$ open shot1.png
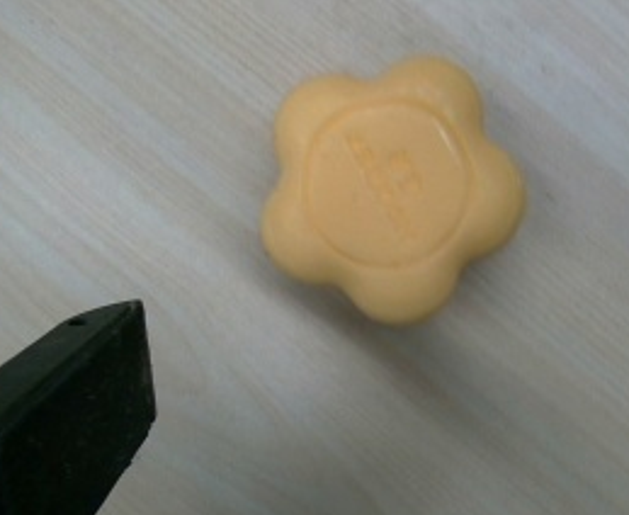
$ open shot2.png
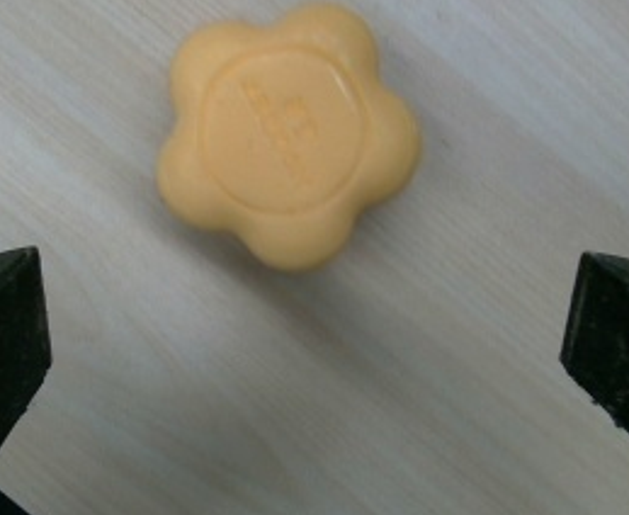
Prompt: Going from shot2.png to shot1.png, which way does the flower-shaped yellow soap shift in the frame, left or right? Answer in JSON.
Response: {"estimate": "right"}

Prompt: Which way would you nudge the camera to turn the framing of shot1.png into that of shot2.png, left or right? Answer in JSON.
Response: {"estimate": "right"}

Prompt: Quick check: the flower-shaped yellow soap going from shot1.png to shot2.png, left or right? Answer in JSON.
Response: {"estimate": "left"}

